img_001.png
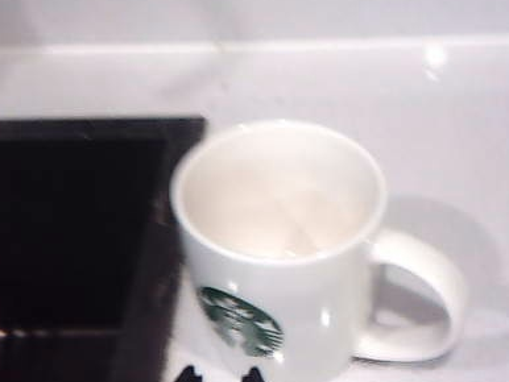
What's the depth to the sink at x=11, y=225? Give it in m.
Maybe 0.472 m.

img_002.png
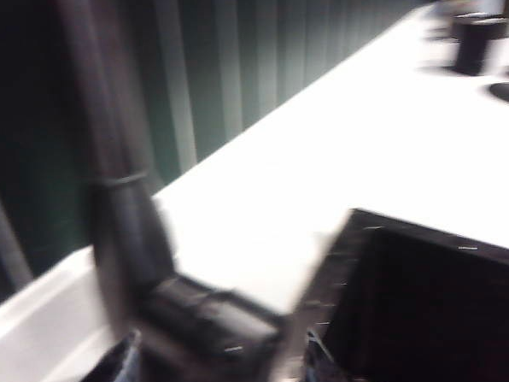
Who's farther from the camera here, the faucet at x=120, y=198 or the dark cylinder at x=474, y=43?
The more distant is the dark cylinder.

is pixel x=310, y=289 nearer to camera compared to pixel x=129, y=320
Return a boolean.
false

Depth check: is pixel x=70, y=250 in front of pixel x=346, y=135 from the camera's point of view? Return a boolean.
true

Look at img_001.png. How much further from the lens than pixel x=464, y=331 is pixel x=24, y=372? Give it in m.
About 0.223 m.

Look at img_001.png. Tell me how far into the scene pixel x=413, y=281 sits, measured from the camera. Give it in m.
About 0.317 m.

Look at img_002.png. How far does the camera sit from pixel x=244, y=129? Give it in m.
Maybe 0.410 m.

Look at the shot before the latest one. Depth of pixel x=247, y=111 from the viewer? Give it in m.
0.443 m or so.

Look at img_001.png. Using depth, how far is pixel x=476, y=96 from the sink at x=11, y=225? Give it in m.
Best guess: 0.367 m.

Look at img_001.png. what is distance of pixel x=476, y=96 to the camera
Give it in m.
0.440 m or so.

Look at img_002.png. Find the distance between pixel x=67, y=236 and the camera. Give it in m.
0.242 m, roughly.

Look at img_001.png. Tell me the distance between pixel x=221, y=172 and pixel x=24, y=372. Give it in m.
That's roughly 0.341 m.

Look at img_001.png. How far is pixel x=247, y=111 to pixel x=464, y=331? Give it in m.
Roughly 0.225 m in a straight line.

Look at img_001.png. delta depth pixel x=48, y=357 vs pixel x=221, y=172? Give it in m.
It's 0.255 m deeper.

